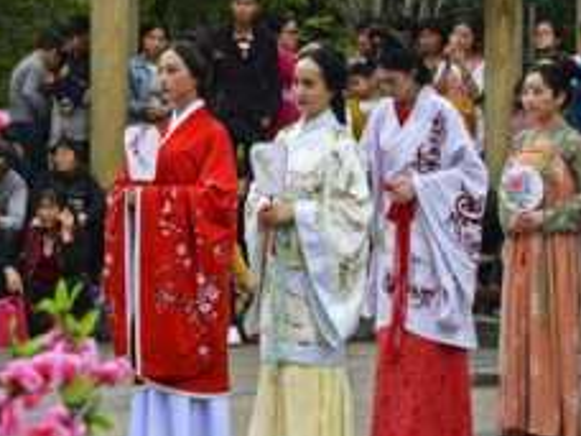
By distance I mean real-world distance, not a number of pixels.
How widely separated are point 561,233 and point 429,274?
30.1 inches

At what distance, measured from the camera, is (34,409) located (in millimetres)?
3090

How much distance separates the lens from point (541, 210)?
10.3 m

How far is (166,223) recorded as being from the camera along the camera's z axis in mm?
8958

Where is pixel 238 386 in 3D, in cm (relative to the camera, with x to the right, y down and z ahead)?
(-26, 85, 1214)

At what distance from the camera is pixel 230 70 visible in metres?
14.9

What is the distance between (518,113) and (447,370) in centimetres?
441

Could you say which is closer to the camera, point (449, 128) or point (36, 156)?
point (449, 128)

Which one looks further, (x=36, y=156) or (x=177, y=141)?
(x=36, y=156)

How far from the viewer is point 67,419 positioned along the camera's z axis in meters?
3.06

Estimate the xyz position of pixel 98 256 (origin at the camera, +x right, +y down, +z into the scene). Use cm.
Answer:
(-109, 22, 1370)

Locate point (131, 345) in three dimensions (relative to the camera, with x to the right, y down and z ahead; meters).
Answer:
(-0.59, 0.47, 9.01)

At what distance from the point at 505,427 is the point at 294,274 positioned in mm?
1499

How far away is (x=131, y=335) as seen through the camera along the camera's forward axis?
9.03m

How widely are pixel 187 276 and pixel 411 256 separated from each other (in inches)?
52.1

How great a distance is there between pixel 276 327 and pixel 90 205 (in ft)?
14.8

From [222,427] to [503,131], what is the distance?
622 cm

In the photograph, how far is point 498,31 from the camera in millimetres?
15125

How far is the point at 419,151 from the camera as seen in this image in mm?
9858

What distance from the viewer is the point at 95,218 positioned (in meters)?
13.6
